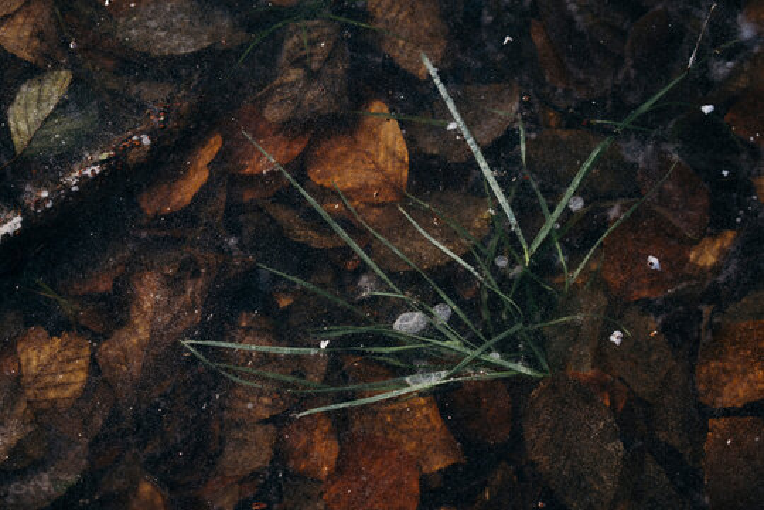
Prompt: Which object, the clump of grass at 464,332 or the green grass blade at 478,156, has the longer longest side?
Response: The clump of grass.

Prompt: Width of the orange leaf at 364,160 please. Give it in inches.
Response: 2.2 inches.

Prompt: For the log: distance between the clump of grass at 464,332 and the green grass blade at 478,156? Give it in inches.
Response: 3.8 inches.

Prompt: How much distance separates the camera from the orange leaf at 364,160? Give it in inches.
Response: 14.9 inches.

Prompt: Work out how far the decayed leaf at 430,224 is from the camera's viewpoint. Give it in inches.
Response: 14.8 inches.

